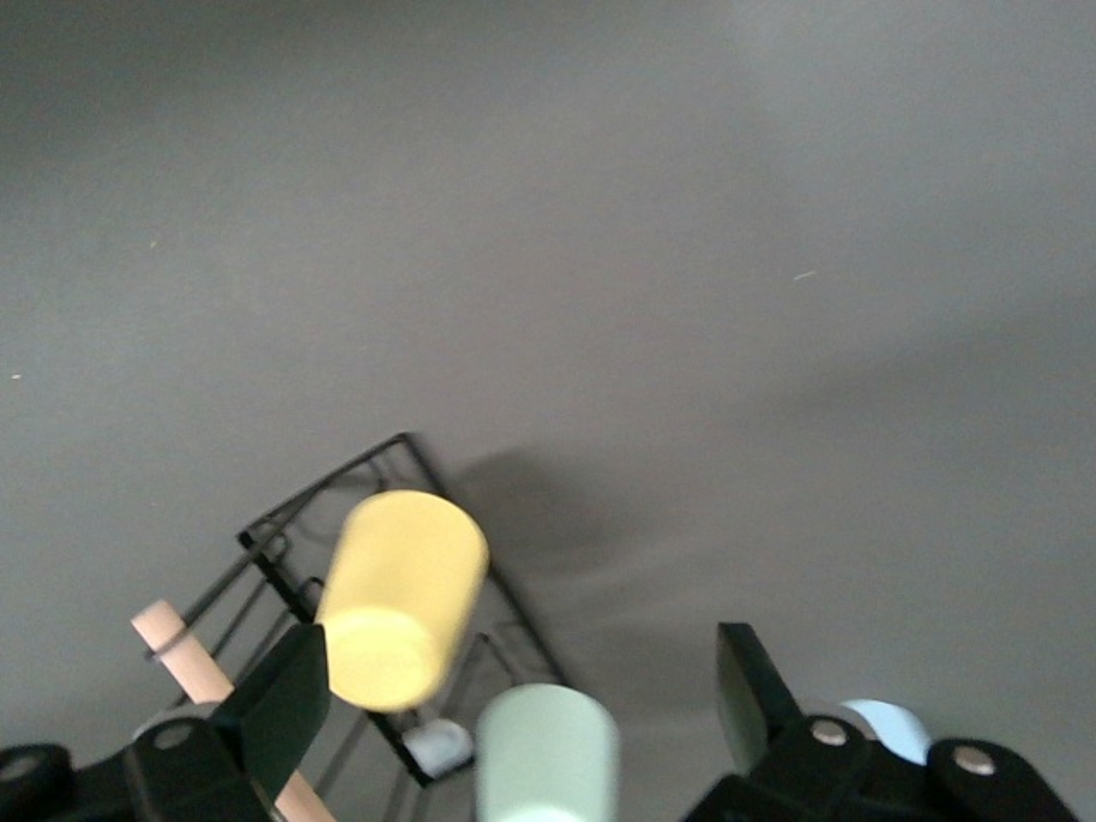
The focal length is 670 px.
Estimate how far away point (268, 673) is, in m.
0.13
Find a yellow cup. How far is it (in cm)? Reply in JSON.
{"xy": [408, 564], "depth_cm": 31.0}
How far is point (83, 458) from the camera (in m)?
0.43
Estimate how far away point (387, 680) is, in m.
0.29
